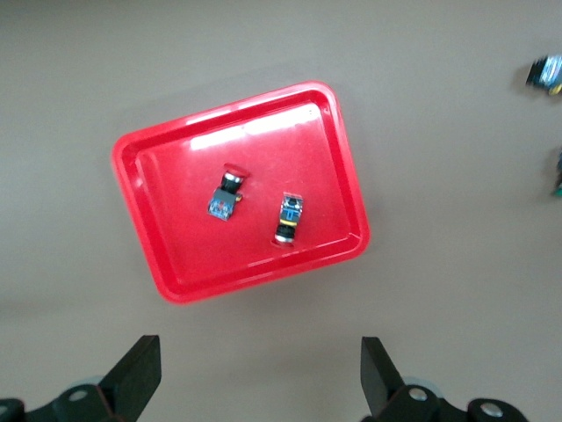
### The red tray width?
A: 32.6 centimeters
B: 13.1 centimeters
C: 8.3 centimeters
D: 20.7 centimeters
A: 32.6 centimeters

